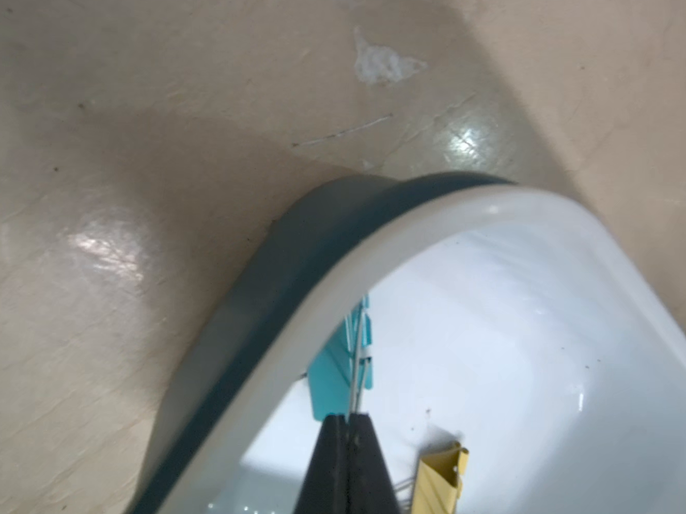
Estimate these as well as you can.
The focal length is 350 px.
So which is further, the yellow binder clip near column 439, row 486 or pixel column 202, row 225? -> The more distant is the yellow binder clip near column 439, row 486.
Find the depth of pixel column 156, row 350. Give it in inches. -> 5.0 inches or so.
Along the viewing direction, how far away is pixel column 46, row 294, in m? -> About 0.109 metres from the camera.
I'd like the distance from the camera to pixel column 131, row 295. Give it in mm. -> Around 118 millimetres.
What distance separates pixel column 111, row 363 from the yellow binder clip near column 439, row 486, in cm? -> About 15.3 centimetres apart.
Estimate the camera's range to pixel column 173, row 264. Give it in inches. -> Close to 4.7 inches.
